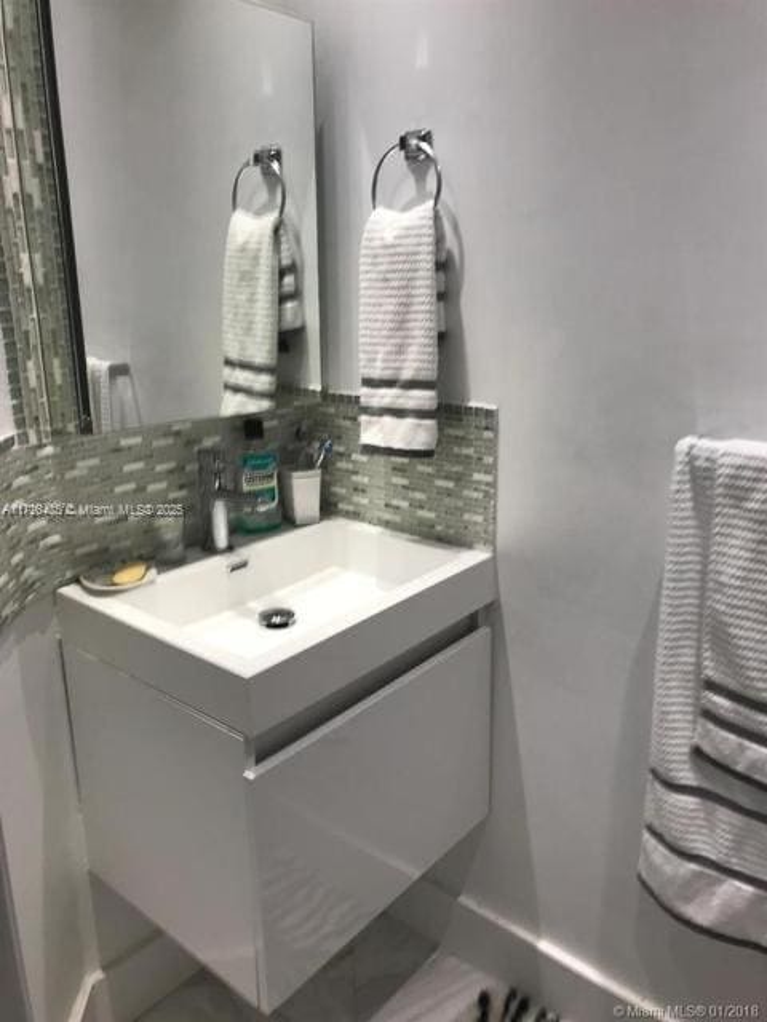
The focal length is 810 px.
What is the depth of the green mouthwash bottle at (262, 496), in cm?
167.9
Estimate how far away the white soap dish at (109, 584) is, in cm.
140.3
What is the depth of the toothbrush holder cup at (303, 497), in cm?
173.5
